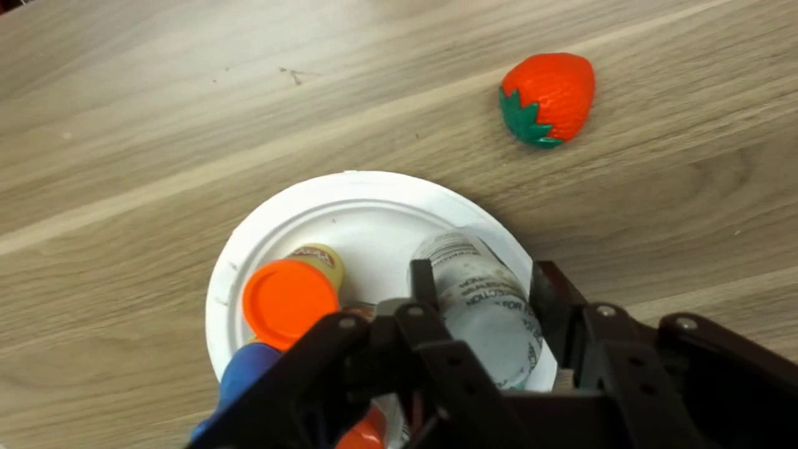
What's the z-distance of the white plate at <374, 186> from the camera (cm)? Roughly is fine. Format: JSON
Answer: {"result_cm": 25}
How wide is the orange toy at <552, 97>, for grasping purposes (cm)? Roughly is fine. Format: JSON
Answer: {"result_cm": 4}
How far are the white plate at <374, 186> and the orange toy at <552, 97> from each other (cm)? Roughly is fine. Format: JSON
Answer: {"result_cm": 10}
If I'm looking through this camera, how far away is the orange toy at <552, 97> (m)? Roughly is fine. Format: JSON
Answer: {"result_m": 0.21}
